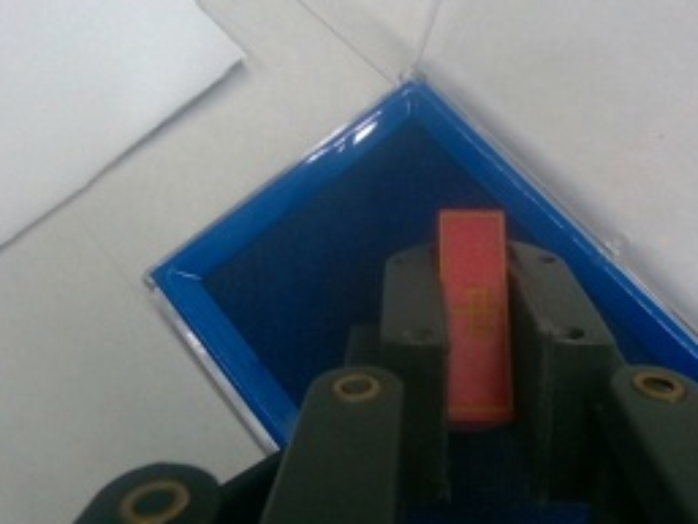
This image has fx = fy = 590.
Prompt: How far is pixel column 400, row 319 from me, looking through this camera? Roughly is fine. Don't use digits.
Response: three inches

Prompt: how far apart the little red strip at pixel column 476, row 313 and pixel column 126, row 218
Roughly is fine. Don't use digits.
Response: four inches

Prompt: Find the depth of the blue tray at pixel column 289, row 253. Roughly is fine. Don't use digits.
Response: six inches

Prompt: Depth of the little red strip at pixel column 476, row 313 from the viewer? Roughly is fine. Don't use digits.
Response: four inches

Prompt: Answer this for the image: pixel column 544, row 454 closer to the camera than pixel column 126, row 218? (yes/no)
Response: yes

